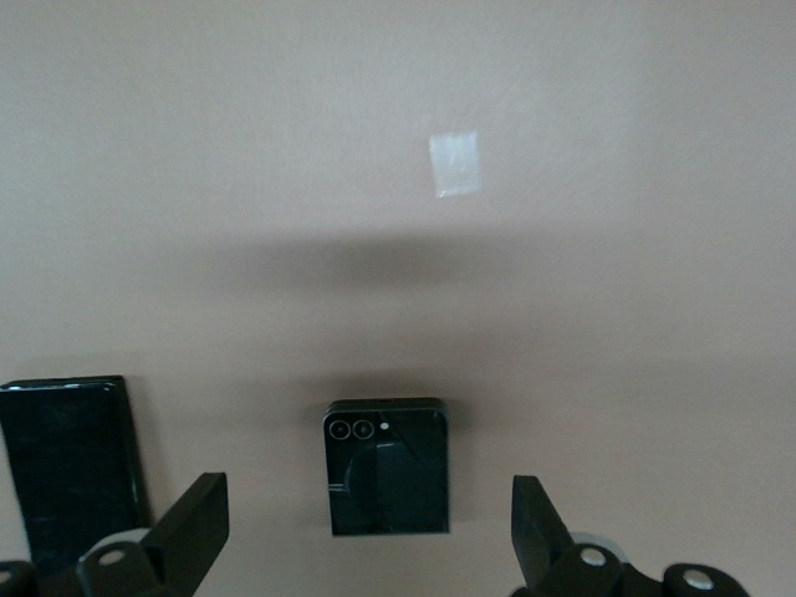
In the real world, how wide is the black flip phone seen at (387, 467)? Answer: 6.9 cm
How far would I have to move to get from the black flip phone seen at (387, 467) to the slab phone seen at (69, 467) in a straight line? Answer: 19.0 cm
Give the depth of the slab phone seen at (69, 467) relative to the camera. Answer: 28.3 cm
